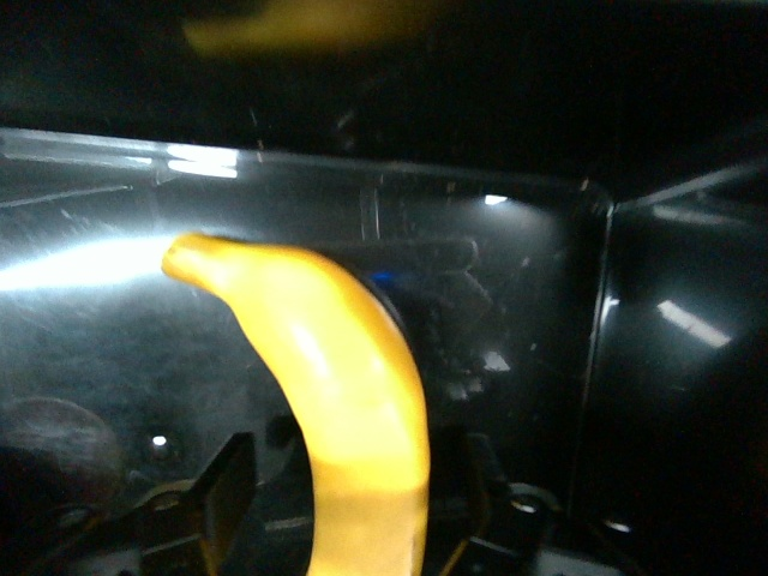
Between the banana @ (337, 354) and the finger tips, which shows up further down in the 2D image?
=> the finger tips
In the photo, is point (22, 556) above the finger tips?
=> no
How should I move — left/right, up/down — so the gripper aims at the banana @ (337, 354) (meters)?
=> left by 0.003; up by 0.048
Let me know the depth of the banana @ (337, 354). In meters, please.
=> 0.128
